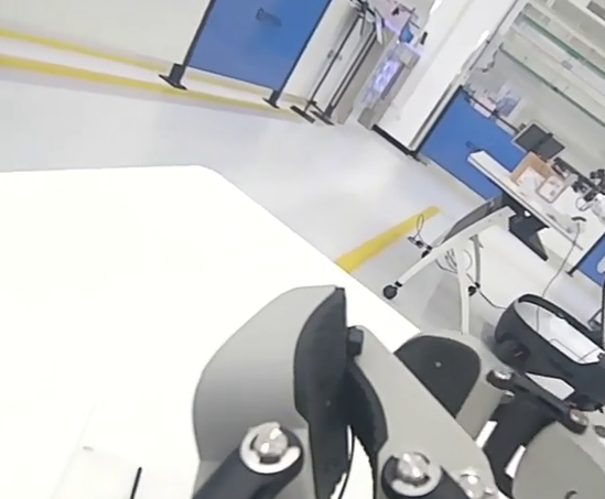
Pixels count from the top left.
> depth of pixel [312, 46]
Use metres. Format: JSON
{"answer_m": 4.467}
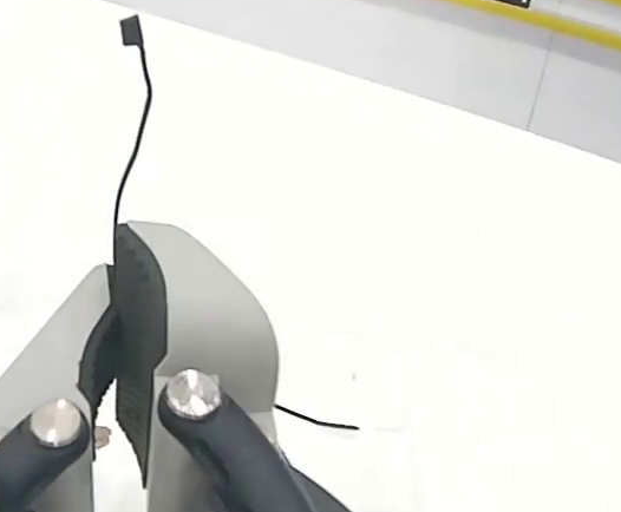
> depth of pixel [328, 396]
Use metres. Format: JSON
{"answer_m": 0.301}
